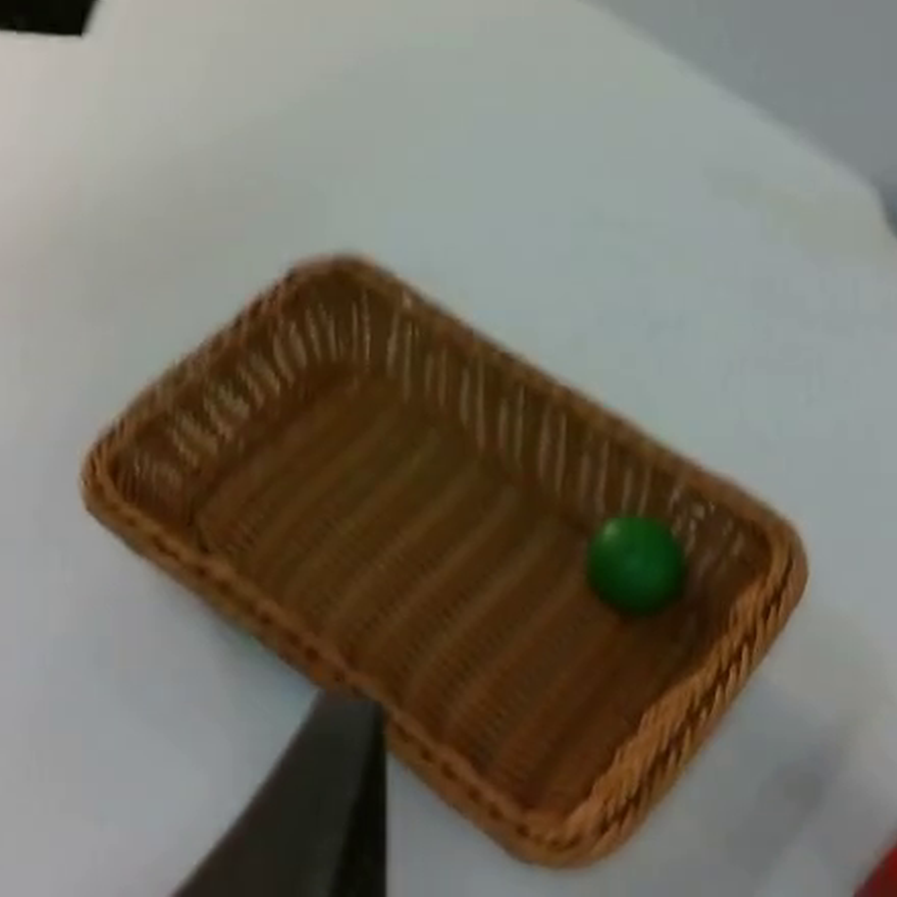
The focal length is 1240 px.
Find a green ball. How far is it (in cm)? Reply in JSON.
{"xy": [637, 561], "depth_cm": 55.3}
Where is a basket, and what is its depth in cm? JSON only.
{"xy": [374, 488], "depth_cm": 62.5}
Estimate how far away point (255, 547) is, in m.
0.601
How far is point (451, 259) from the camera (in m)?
0.749
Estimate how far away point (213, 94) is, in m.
0.843
